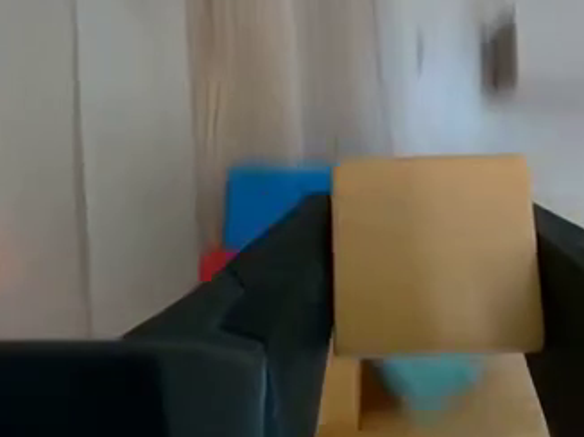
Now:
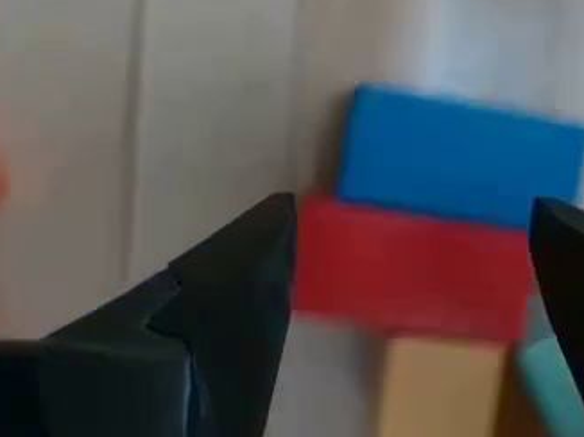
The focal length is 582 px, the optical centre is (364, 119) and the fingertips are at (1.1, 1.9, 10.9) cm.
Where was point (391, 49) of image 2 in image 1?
[264, 133]
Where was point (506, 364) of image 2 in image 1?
[362, 366]
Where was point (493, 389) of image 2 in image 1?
[358, 384]
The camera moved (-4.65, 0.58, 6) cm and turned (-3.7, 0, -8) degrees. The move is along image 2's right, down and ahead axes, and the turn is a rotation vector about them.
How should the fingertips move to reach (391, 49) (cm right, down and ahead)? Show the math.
In image 1: (264, 133)
Lens distortion: small
Corrected for the turn = (264, 133) rotated by (3.7, 0, 8) degrees = (266, 81)
Disparity in x = 266 − 391 = -125 px
Pixels from centre = 266 − 364 = -98 px
Depth = (focal length × move right − pixels from centre × move ahead) / disparity = (582 × (-4.65) − (-98) × 6) / (-125) = (-2706.3 − (-588)) / (-125) = -2118.3 / (-125) = 16.9 cm
Right of the camera = (x − centre x) × depth / focal length = (391 − 364) × 16.9 / 582 = 0.8 cm
Down from the camera = (y − centre y) × depth / focal length = (49 − 119) × 16.9 / 582 = -2.0 cm
Offset = (right, down, depth) − fingertips = (0.8, -2.0, 16.9) − (1.1, 1.9, 10.9) = (-0.3, -3.9, 6.0) cm
Is that point where the fingertips would close? no
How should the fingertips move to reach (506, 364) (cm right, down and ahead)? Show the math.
In image 1: (362, 366)
Lens distortion: small
Corrected for the turn = (362, 366) rotated by (3.7, 0, 8) degrees = (331, 320)
Disparity in x = 331 − 506 = -175 px
Pixels from centre = 331 − 364 = -33 px
Depth = (focal length × move right − pixels from centre × move ahead) / disparity = (582 × (-4.65) − (-33) × 6) / (-175) = (-2706.3 − (-198)) / (-175) = -2508.3 / (-175) = 14.3 cm
Right of the camera = (x − centre x) × depth / focal length = (506 − 364) × 14.3 / 582 = 3.5 cm
Down from the camera = (y − centre y) × depth / focal length = (364 − 119) × 14.3 / 582 = 6.0 cm
Offset = (right, down, depth) − fingertips = (3.5, 6.0, 14.3) − (1.1, 1.9, 10.9) = (2.4, 4.1, 3.4) cm
Is that point where the fingertips would close? no
